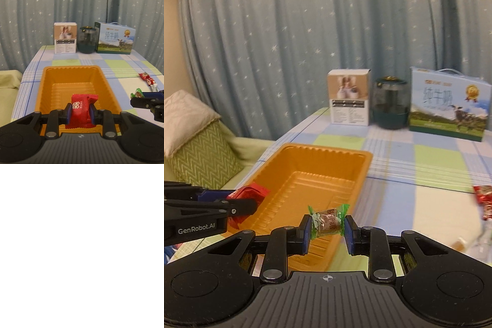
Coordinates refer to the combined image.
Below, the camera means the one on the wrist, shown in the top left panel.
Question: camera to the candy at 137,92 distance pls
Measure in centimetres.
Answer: 17.1 centimetres

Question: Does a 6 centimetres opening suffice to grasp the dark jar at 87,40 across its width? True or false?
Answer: false

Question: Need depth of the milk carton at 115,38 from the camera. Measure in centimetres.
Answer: 59.8 centimetres

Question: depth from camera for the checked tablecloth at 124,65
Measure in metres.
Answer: 0.548 metres

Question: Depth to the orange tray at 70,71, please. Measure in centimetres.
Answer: 37.7 centimetres

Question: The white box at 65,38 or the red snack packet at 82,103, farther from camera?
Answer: the white box

